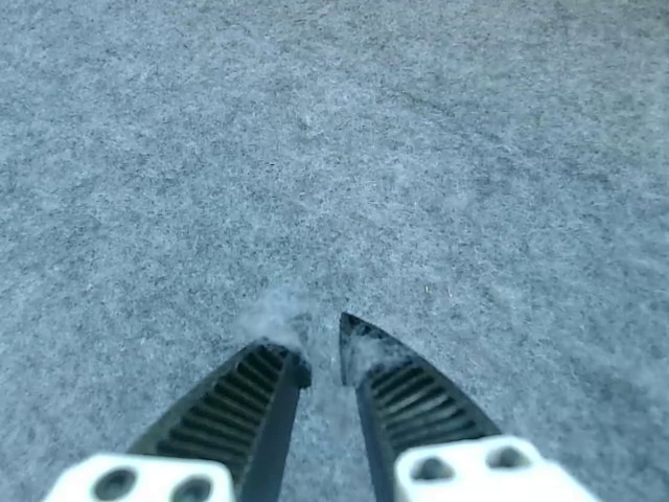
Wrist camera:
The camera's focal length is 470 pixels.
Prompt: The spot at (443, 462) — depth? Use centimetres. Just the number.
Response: 7.5

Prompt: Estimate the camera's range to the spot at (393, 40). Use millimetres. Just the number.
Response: 224

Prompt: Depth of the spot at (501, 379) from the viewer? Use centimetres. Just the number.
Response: 15.7

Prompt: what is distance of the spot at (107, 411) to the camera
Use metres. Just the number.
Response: 0.168

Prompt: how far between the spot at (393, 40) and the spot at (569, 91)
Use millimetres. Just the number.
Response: 82

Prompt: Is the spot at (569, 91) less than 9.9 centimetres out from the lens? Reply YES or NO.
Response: NO

